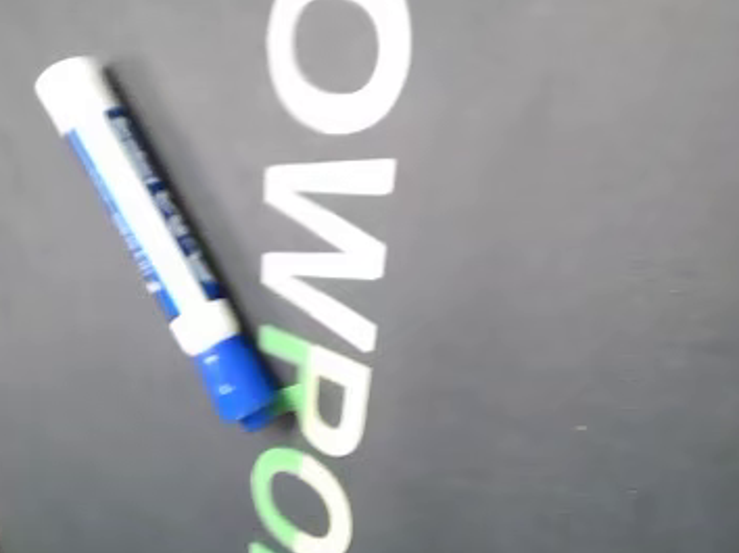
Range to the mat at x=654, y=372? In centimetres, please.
Around 14.8 centimetres.

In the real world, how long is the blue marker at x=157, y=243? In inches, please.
Around 4.7 inches.

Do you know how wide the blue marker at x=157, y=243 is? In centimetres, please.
Around 2.0 centimetres.

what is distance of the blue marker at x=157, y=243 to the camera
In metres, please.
Around 0.208 metres.

